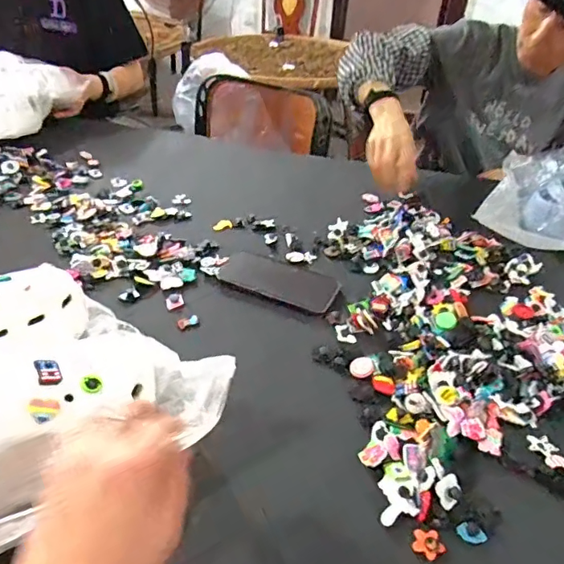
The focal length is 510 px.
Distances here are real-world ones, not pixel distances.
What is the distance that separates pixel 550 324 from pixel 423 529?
1.181 feet

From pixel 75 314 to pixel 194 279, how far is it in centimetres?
17.6

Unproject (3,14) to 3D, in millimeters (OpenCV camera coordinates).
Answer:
(-653, -627, 1186)

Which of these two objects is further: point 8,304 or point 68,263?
point 68,263

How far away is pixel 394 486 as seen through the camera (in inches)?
17.94

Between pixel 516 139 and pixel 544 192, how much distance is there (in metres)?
0.373

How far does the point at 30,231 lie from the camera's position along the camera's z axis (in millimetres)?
760

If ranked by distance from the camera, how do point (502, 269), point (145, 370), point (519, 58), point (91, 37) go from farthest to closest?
point (91, 37) → point (519, 58) → point (502, 269) → point (145, 370)

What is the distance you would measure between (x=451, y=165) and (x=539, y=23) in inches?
12.86

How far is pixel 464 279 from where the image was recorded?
73.2 cm

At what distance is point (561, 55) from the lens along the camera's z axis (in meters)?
1.025

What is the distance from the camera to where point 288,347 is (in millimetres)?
605

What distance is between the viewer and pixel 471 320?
2.145 ft

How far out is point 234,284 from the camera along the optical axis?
0.693m

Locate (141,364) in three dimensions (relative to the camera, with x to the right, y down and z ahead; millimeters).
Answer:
(-136, 79, 486)

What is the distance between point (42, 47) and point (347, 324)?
109.5 cm

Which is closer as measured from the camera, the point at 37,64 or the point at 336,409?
the point at 336,409

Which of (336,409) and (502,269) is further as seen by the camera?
(502,269)

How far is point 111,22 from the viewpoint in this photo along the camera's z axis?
1.229 m

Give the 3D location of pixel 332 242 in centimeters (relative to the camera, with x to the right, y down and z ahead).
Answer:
(7.9, -6.3, 79.5)

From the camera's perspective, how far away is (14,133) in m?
0.949

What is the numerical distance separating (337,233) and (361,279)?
0.129 m

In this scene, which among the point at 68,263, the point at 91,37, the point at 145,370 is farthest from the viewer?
the point at 91,37
